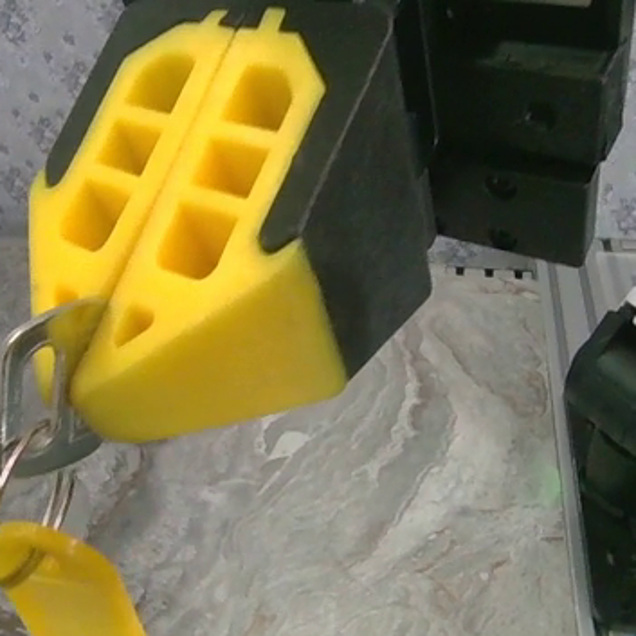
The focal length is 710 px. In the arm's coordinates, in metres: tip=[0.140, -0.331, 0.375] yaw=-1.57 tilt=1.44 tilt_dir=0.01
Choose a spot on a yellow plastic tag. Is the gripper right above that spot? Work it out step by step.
Yellow plastic tag: pixel (72, 602)
Where the gripper would land: below the picture
Gap right in the picture ≈ -0.041 m
Gap up in the picture ≈ -0.001 m
Picture right, in the arm's axes = (cos(yaw), sin(yaw)) = (cos(-1.57), sin(-1.57)) = (0.001, -1.000)
Picture up, in the arm's axes = (-sin(yaw), cos(yaw)) = (1.000, 0.001)
Move = gap right × picture right + gap up × picture up = -0.041 × (0.001, -1.000) + (-0.001) × (1.000, 0.001) = (-0.001, 0.041) m
Target = tip + move = (0.140, -0.331) + (-0.001, 0.041) = (0.139, -0.290) m
Length of the move = √((-0.001)² + 0.041²) = 0.041 m
Lined up (within 0.02 m)? 0.041 ≥ 0.02, so no
